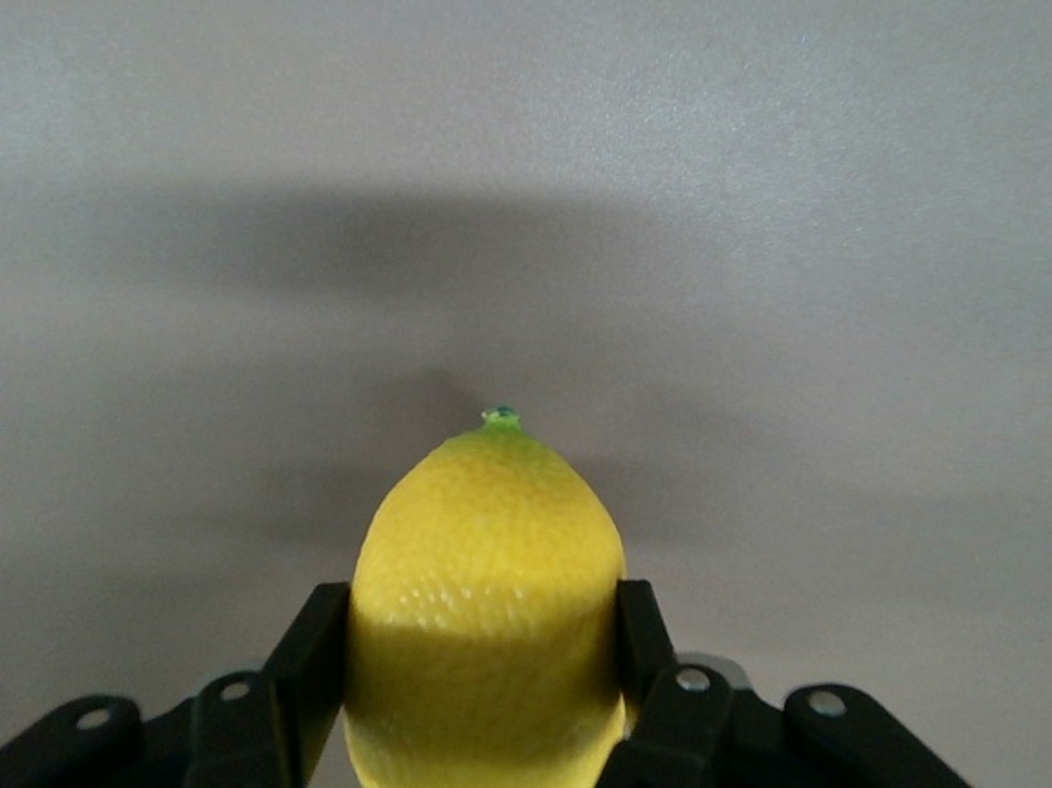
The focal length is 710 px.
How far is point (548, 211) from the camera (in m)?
0.213
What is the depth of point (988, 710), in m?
0.242
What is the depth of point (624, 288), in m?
0.217
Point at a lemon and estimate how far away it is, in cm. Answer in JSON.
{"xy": [482, 686], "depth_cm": 13.0}
